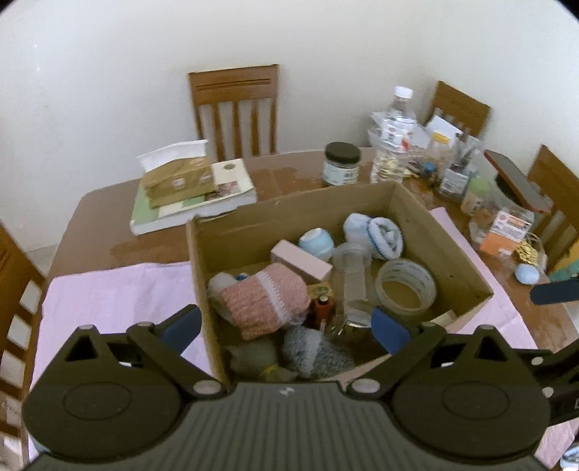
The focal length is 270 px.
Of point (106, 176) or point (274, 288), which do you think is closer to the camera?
point (274, 288)

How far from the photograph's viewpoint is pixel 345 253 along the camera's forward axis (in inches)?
13.55

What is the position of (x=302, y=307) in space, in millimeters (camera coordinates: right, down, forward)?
(17, 66, 268)

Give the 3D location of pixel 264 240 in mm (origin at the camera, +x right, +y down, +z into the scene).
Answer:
(-29, -3, 366)

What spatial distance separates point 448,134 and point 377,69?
488 millimetres

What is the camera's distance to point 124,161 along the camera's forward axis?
3.721ft

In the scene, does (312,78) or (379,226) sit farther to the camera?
(312,78)

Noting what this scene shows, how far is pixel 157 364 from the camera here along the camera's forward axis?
0.220 ft

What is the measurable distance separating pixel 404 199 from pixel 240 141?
0.993 metres

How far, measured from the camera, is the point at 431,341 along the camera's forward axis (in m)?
0.079

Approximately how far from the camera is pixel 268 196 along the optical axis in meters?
0.511

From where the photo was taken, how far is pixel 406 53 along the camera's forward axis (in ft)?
3.359

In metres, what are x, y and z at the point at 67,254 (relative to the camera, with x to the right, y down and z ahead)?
(-0.424, 0.023, 0.398)

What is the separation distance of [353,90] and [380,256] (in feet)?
3.646

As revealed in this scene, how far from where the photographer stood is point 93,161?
3.517 feet

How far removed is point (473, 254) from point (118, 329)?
0.586 m

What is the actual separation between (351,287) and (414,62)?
1.383 metres

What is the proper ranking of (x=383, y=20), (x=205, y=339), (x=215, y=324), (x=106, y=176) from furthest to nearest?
(x=106, y=176)
(x=383, y=20)
(x=215, y=324)
(x=205, y=339)

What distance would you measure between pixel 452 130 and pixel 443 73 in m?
0.364

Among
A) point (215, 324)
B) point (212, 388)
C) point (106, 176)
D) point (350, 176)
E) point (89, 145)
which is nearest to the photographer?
point (212, 388)

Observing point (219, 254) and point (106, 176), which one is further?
point (106, 176)

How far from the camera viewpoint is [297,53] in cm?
98.2

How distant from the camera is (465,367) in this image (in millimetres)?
58
